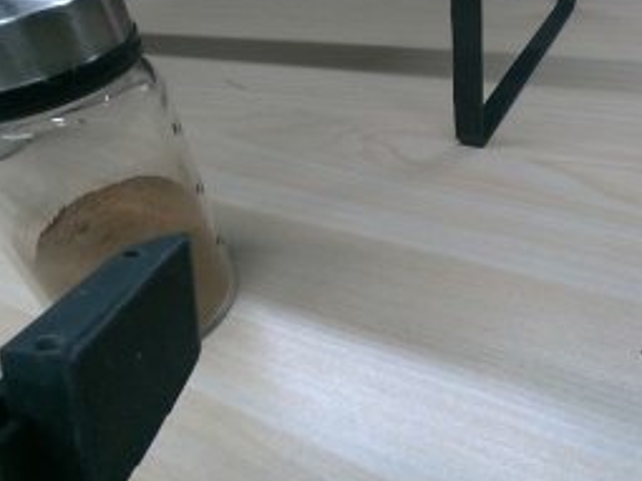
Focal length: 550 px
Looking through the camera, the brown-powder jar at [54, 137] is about sixteen centimetres away.
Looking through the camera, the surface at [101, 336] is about seven centimetres away.
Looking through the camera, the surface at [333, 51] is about forty-eight centimetres away.
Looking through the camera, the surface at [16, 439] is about six centimetres away.
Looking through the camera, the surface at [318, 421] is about eighteen centimetres away.
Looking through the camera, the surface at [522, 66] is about thirty-eight centimetres away.
